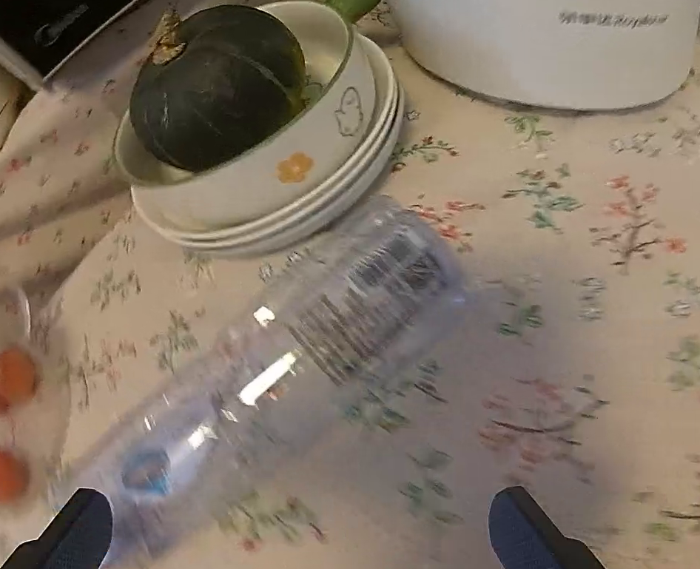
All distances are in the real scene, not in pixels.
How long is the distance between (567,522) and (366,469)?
0.089 metres

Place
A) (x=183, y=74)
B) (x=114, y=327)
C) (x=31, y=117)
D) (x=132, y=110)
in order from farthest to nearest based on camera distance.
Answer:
(x=31, y=117)
(x=114, y=327)
(x=132, y=110)
(x=183, y=74)

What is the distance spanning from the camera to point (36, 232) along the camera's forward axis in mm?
334

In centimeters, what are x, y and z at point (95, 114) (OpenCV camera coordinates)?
(-19.7, -14.6, 30.8)

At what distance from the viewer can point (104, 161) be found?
0.337 metres

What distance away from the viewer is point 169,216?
0.226 m

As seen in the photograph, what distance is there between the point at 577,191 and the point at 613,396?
10.7 centimetres

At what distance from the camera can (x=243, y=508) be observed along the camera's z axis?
0.188 meters

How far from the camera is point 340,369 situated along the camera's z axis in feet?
0.531

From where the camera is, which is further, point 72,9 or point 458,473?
point 72,9

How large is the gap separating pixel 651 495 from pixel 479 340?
0.102 meters

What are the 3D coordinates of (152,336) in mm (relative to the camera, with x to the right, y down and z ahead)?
(-120, 29, 258)

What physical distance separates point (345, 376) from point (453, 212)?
4.41 inches

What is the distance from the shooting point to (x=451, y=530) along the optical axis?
0.159 m

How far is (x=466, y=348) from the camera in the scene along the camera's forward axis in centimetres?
19.6

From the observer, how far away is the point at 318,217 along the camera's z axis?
22.4cm

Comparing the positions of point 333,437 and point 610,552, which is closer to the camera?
point 610,552
